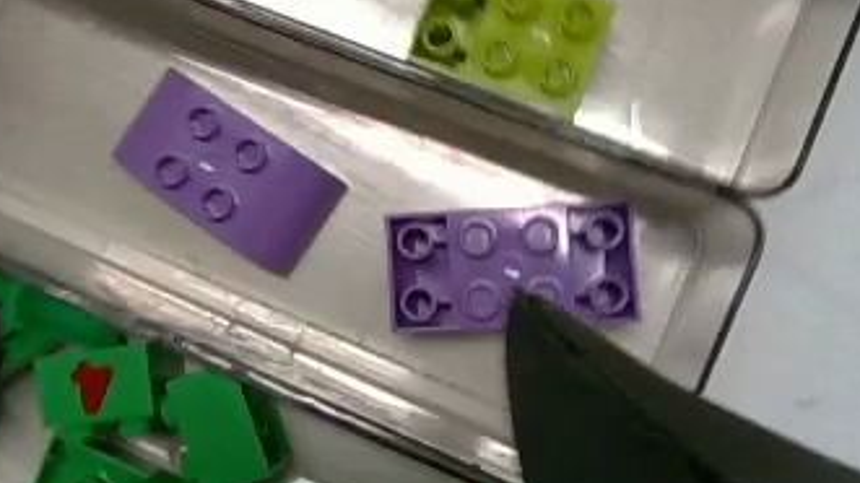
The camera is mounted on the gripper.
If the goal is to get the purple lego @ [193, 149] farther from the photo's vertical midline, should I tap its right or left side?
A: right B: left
A
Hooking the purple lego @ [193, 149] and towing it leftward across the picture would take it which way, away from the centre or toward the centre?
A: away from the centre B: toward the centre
A
